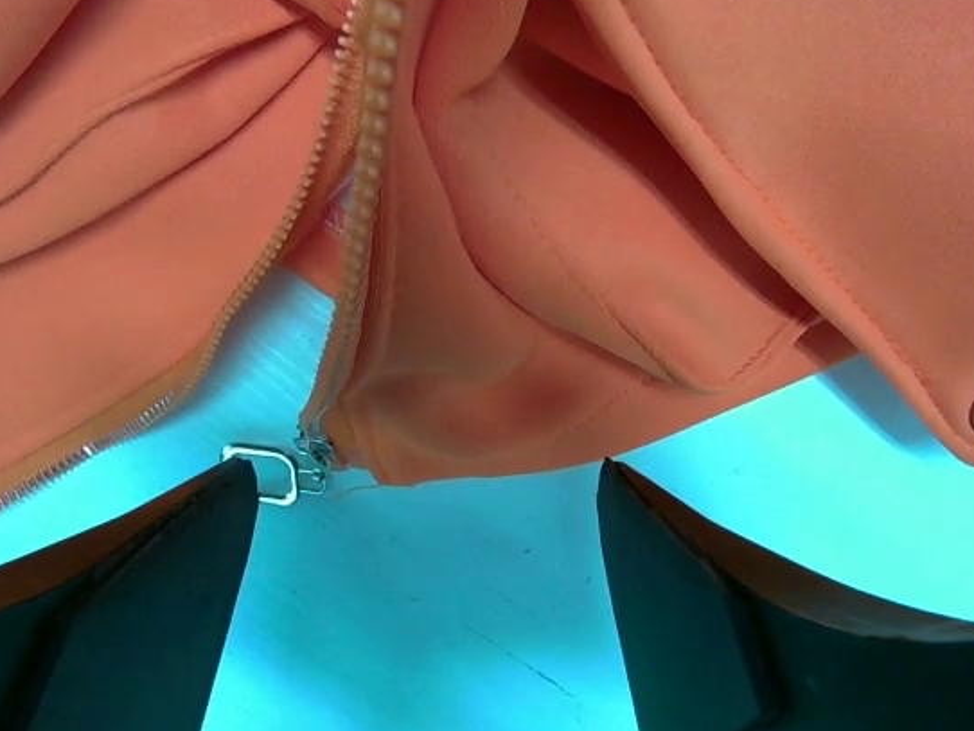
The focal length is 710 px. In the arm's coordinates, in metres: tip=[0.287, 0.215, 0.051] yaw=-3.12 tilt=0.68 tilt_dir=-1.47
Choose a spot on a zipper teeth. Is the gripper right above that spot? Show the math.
Zipper teeth: at (265, 259)
Spot straight below the gripper: (436, 447)
Error right in the image: about -0.035 m
Error up in the image: about 0.046 m
Image right, in the arm's axes = (cos(yaw), sin(yaw)) = (cos(-3.12), sin(-3.12)) = (-1.000, -0.022)
Image up, in the arm's axes = (-sin(yaw), cos(yaw)) = (0.022, -1.000)
Move = error right * image right + error up * image up = -0.035 * (-1.000, -0.022) + 0.046 * (0.022, -1.000) = (0.036, -0.045) m
Goal = tip + move = (0.287, 0.215) + (0.036, -0.045) = (0.323, 0.170) m
Length of the move = sqrt(0.036^2 + (-0.045)^2) = 0.058 m
Lined up (within 0.02 m)? 0.058 >= 0.02, so no
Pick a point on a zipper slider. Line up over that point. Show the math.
Zipper slider: at (308, 478)
Spot straight below the gripper: (436, 447)
Error right in the image: about -0.036 m
Error up in the image: about -0.013 m
Image right, in the arm's axes = (cos(yaw), sin(yaw)) = (cos(-3.12), sin(-3.12)) = (-1.000, -0.022)
Image up, in the arm's axes = (-sin(yaw), cos(yaw)) = (0.022, -1.000)
Move = error right * image right + error up * image up = -0.036 * (-1.000, -0.022) + (-0.013) * (0.022, -1.000) = (0.036, 0.014) m
Goal = tip + move = (0.287, 0.215) + (0.036, 0.014) = (0.323, 0.229) m
Length of the move = sqrt(0.036^2 + 0.014^2) = 0.039 m
Already lined up (within 0.02 m)? 0.039 >= 0.02, so no
